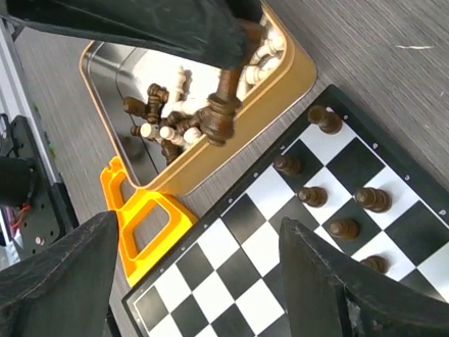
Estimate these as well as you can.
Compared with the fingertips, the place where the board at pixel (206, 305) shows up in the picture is lower.
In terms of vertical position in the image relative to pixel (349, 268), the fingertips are further up.
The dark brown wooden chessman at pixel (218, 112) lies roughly 44 mm from the fingertips.
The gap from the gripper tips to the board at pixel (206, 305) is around 247 mm.
